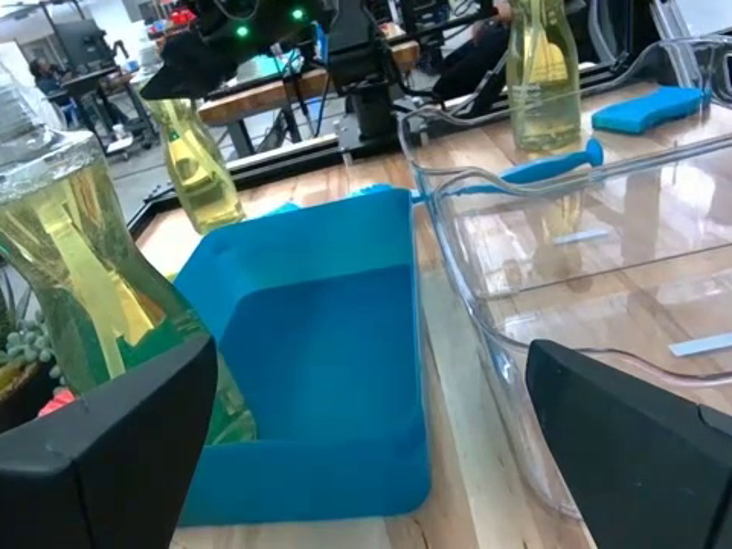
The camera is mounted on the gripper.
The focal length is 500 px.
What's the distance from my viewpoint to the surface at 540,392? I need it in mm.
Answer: 105 millimetres
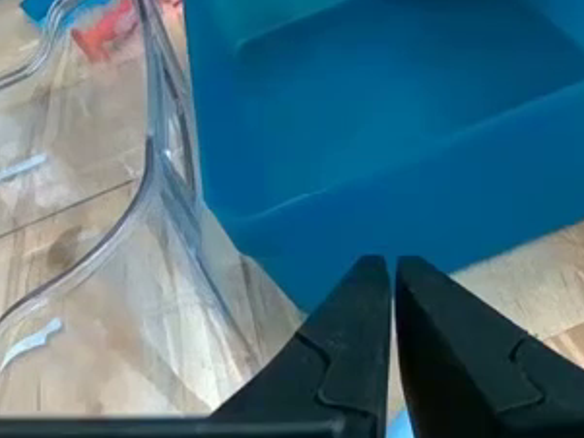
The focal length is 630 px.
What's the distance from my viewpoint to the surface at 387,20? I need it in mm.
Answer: 368 millimetres
